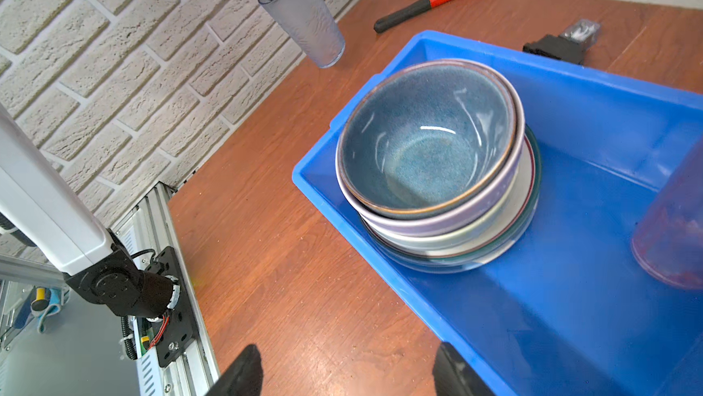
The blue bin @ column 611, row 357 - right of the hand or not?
yes

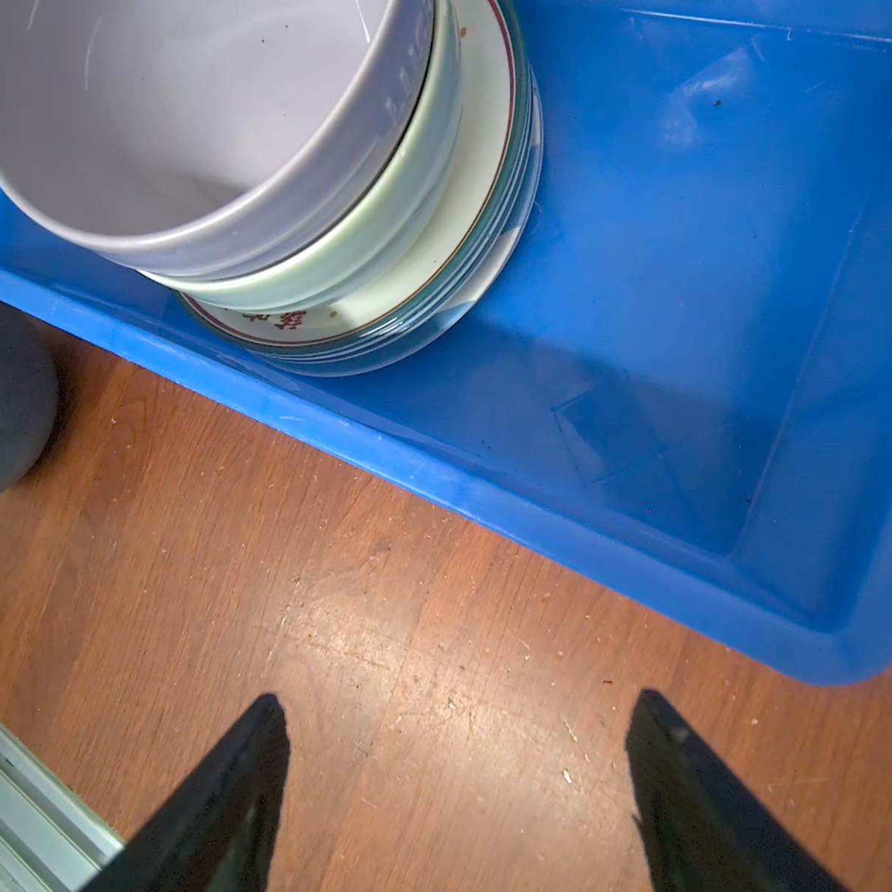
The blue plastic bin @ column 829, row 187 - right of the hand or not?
yes

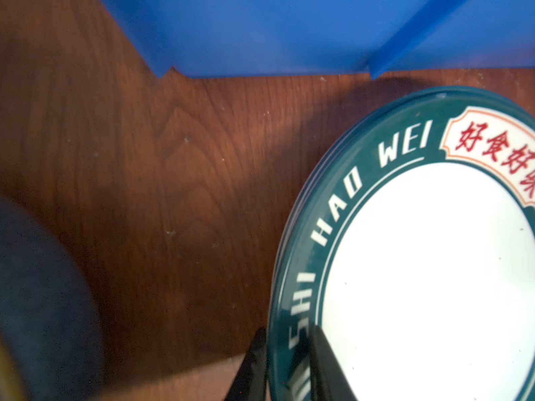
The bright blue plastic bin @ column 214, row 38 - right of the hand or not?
no

